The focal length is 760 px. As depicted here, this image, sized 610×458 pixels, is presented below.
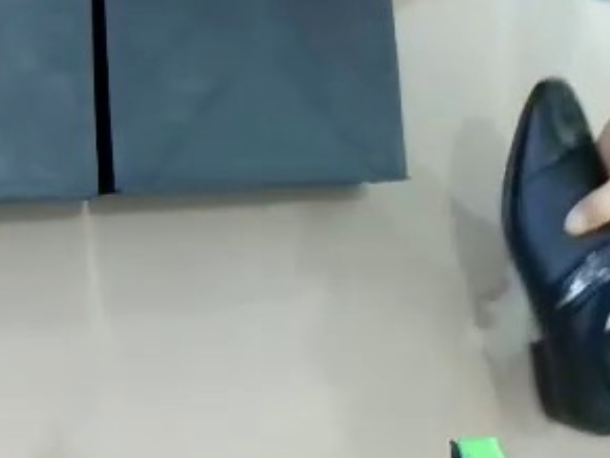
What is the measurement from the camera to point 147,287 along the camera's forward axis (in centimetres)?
49.3

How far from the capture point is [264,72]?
1.601ft

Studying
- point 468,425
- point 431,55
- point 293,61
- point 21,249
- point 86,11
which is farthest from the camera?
point 431,55

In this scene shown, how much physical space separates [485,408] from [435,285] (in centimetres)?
10.8

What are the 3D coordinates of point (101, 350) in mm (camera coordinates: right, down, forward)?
(-130, 77, 468)

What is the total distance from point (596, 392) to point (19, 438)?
0.421m

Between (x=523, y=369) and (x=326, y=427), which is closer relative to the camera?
(x=326, y=427)

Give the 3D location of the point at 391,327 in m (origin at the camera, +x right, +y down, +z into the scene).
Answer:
(0.066, 0.074, 0.571)

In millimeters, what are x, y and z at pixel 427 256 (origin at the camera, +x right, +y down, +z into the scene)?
(98, 21, 603)

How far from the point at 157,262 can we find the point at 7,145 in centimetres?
13.8

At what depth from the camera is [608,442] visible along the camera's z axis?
0.645 meters

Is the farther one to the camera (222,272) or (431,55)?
(431,55)

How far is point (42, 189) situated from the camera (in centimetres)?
41.7

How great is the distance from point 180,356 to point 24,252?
0.406ft

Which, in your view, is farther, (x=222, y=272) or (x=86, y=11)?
(x=222, y=272)

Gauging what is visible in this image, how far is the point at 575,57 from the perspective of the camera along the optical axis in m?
0.769

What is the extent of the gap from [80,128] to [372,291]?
0.839 feet

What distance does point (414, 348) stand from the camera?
57.5 cm

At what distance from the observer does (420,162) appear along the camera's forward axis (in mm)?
628

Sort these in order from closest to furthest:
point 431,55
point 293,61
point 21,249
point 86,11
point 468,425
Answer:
point 86,11, point 21,249, point 293,61, point 468,425, point 431,55

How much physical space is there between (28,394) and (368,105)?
29.9 cm

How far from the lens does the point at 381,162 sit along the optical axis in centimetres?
53.1

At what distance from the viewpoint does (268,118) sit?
489 mm
